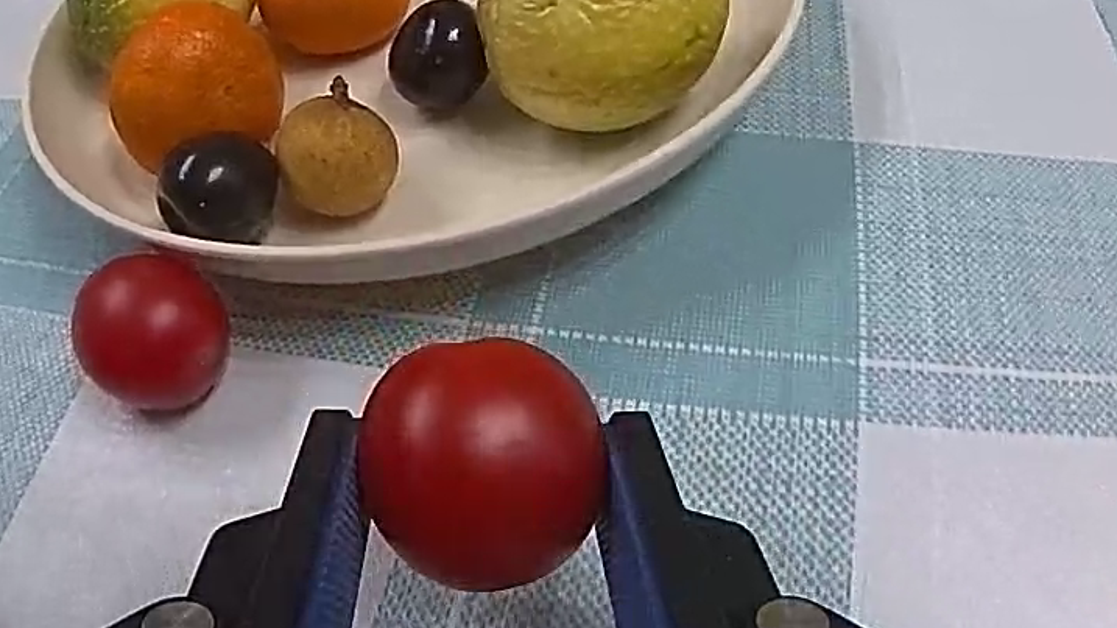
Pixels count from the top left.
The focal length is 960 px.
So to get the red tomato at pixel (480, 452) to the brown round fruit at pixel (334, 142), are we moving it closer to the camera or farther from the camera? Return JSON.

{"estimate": "farther"}

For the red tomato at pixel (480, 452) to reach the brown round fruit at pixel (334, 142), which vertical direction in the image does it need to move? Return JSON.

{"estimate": "up"}

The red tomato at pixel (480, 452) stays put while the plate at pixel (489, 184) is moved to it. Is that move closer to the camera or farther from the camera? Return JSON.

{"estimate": "closer"}

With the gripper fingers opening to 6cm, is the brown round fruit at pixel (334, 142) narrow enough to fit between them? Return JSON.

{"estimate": true}

